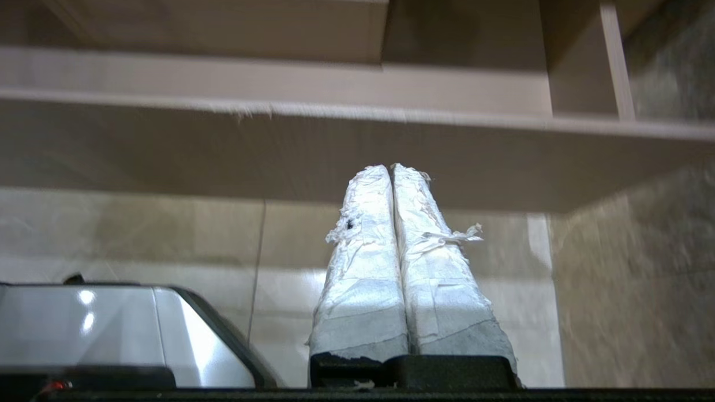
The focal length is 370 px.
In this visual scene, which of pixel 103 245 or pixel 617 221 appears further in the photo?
pixel 103 245

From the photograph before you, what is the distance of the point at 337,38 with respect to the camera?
0.462 metres

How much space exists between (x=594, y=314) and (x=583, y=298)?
32 mm

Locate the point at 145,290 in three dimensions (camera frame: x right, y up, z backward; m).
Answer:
(-0.241, -0.102, -0.421)

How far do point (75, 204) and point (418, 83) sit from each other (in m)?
0.631

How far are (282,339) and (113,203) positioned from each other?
0.391 meters

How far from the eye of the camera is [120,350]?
39.6 cm

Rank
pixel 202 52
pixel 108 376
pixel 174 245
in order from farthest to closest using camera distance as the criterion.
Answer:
pixel 174 245
pixel 202 52
pixel 108 376

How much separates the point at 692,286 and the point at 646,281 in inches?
2.46

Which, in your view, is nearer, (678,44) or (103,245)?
(678,44)

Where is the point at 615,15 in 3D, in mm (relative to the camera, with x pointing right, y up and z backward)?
(281, 202, -399)

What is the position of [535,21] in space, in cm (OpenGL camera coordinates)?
(25.5, 25.7, -52.6)

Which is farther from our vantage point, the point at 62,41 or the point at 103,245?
the point at 103,245

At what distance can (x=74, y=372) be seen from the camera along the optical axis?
1.277ft

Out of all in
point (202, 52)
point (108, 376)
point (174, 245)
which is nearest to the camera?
point (108, 376)

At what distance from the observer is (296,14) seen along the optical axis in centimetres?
43.1

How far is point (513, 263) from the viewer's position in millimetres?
644

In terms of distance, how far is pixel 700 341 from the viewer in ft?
1.253

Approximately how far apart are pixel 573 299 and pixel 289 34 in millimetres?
582

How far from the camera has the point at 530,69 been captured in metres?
0.501

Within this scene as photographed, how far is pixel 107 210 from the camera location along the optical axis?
66.0 centimetres

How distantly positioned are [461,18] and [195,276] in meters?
0.579

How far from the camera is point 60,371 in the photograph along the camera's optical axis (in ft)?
1.279
